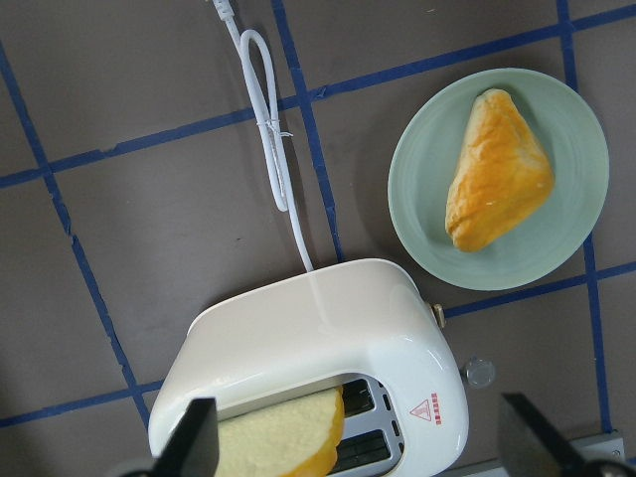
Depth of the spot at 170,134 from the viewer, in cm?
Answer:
42
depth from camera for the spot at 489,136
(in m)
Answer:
0.38
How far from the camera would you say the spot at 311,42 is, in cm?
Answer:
40
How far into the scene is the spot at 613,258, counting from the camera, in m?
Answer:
0.46
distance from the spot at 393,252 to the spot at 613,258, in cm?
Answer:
22
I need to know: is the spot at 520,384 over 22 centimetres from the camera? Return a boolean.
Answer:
true
